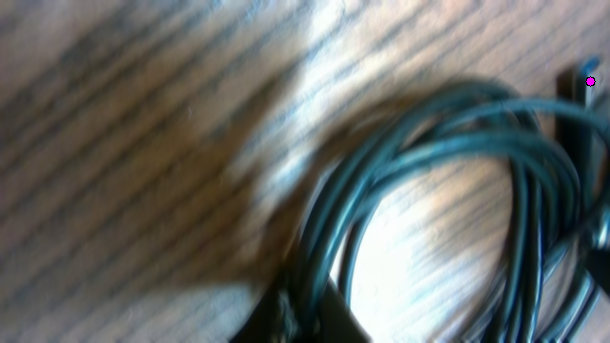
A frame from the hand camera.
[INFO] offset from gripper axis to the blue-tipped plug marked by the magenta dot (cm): right by 9.9, then up by 5.4
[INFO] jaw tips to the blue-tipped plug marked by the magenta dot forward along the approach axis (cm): 3.8
